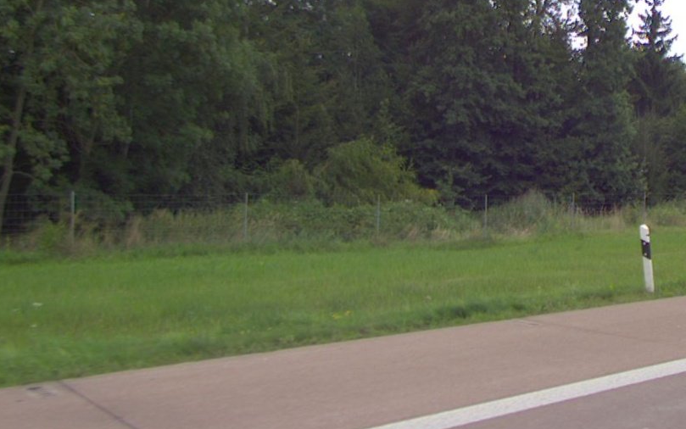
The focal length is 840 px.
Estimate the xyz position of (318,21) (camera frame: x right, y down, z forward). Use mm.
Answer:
(-1675, -13898, 63806)

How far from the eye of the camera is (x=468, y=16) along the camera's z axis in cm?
4773

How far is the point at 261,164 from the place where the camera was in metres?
45.0

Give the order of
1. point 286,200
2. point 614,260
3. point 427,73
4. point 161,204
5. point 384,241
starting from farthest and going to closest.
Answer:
1. point 427,73
2. point 286,200
3. point 161,204
4. point 384,241
5. point 614,260

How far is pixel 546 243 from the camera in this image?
101 ft

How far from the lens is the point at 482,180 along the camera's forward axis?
157 ft

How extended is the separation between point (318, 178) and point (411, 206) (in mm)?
4851

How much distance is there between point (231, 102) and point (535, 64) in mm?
25506

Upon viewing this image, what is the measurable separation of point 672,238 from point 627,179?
18.7 metres

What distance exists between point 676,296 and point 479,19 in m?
35.6

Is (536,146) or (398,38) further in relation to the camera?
(398,38)

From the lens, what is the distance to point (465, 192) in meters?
49.5

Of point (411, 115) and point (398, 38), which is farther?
point (398, 38)

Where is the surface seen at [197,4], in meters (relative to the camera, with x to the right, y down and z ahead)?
(-4.71, -6.70, 28.89)

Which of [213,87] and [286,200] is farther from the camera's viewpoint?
[286,200]

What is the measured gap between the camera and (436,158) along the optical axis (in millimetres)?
47660

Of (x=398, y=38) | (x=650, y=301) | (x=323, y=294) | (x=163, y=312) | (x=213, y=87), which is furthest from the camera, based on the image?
(x=398, y=38)

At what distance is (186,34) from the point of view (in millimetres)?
27693

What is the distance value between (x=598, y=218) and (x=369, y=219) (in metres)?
15.7

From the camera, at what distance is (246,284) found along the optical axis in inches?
705

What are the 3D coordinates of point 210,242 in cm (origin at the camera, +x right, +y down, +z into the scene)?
(-435, 88, 2977)

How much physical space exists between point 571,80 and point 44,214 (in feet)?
106

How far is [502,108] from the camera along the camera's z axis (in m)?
47.2
